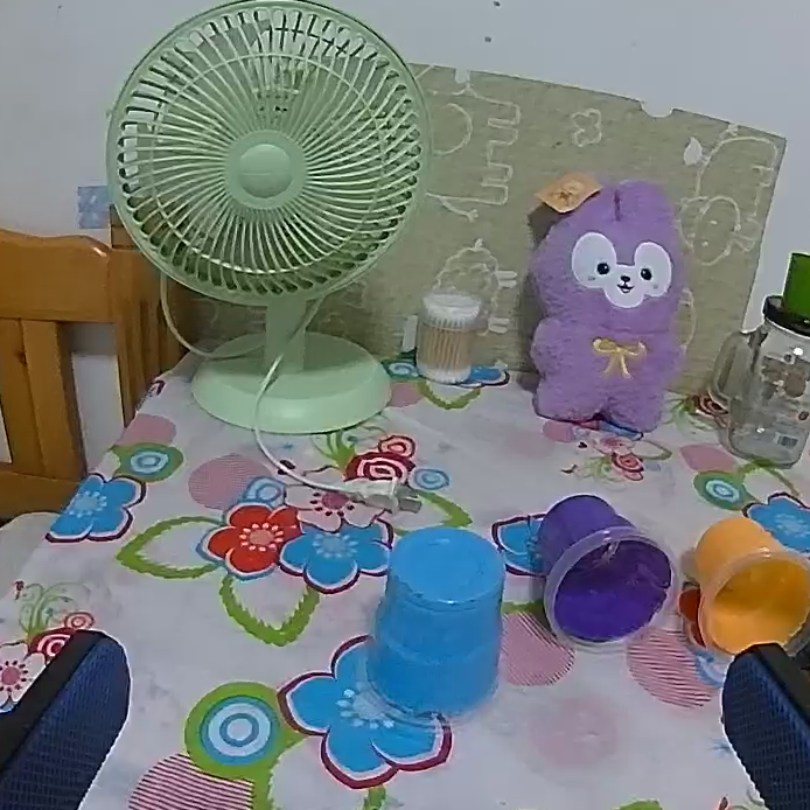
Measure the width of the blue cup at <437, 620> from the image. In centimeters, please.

Close to 5.7 centimeters.

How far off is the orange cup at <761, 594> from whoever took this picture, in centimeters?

Roughly 40.9 centimeters.

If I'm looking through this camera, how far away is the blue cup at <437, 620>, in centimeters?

Roughly 30.3 centimeters.

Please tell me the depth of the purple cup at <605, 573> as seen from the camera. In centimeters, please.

It's roughly 40.4 centimeters from the lens.

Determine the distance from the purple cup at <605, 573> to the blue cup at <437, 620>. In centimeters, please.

Roughly 14.2 centimeters.

